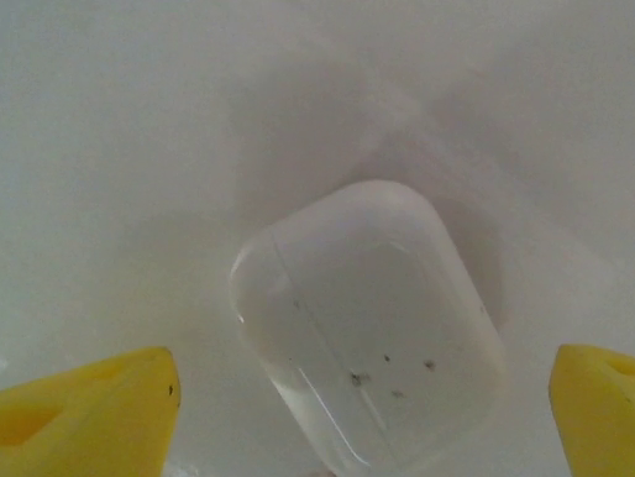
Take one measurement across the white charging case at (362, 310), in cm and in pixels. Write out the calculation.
Real size ≈ 5.6 cm
Edges: (298, 211), (448, 444)
Apparent size = √((448 − 298)² + (444 − 211)²) = 277 px
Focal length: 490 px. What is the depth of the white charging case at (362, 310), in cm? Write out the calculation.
Distance from the camera = focal length × real size ÷ apparent size = 490 × 5.6 ÷ 277 = 9.9 cm
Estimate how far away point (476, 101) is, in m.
0.108
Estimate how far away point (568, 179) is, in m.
0.113
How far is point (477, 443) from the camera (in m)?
0.121
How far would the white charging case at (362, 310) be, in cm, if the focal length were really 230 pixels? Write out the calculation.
Distance from the camera = focal length × real size ÷ apparent size = 230 × 5.6 ÷ 277 = 4.6 cm
